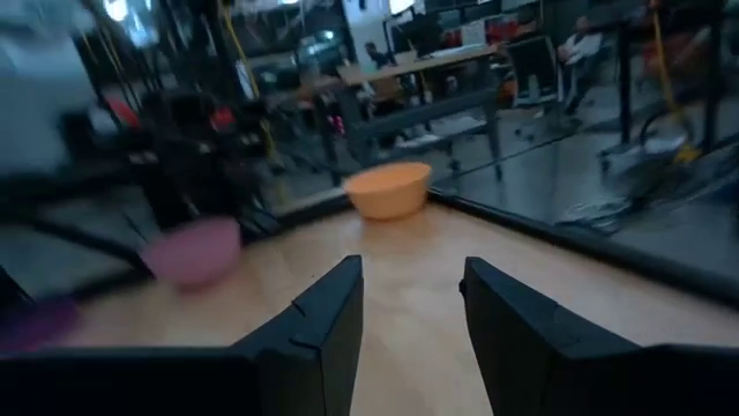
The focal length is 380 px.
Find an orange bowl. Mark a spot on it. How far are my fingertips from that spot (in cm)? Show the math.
Where the fingertips would meet: at (406, 274), depth ≈ 10.9 cm
Orange bowl: at (386, 190), depth ≈ 65.3 cm
Ahead = object depth − fingertip depth = 65.3 − 10.9 = 54.4 cm
Right of the fingertips ≈ 1.7 cm
Down from the fingertips ≈ -5.3 cm
Straight-line distance = √(ahead² + right² + down²) = √(54.4² + 1.7² + (-5.3)²) = 54.7 cm
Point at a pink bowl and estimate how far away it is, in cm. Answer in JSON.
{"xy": [191, 255], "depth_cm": 54.4}
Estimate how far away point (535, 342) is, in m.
0.063
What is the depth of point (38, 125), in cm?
188.9
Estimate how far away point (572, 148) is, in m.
3.448
